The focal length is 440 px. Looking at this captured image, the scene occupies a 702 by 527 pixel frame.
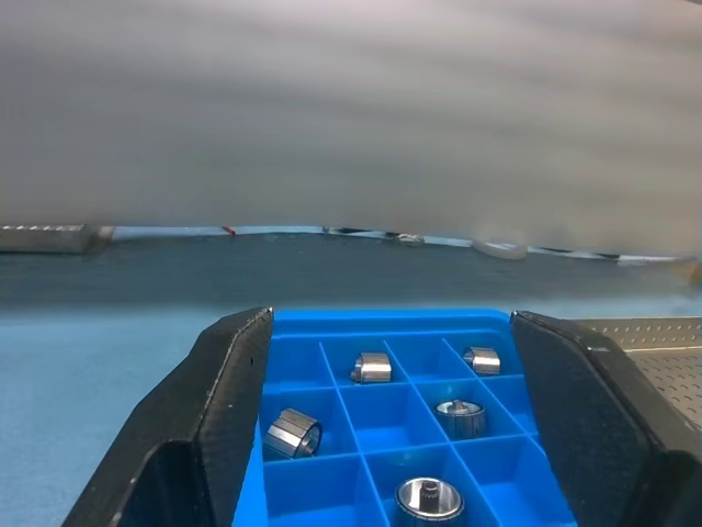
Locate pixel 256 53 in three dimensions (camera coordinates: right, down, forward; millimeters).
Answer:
(-118, -267, 538)

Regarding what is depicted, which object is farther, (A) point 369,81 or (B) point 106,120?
(A) point 369,81

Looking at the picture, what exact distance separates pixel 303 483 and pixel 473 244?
1.903ft

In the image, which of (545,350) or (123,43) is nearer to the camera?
(545,350)

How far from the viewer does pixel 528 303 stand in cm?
54.4

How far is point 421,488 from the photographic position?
8.73 inches

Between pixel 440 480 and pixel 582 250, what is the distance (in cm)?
68.7

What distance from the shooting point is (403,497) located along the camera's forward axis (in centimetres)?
21.7

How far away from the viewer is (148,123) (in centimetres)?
52.2

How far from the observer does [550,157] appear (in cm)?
69.5

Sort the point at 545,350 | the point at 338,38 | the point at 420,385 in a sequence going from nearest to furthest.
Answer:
the point at 545,350, the point at 420,385, the point at 338,38

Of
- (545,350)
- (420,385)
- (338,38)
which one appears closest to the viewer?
(545,350)

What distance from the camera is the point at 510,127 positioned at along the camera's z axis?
662 mm

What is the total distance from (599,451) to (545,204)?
0.733 metres

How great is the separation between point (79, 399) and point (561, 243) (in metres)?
0.745

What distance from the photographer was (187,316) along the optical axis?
0.404 metres

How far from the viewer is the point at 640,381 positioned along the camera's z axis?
2.83 inches

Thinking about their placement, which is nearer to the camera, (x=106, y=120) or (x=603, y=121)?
(x=106, y=120)

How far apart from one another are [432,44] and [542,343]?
59.6 cm

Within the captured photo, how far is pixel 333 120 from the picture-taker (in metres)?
0.601

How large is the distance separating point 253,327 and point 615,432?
67 mm

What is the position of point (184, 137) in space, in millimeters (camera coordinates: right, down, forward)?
(-209, -163, 545)

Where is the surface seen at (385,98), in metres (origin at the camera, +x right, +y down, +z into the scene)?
(0.048, -0.236, 0.605)
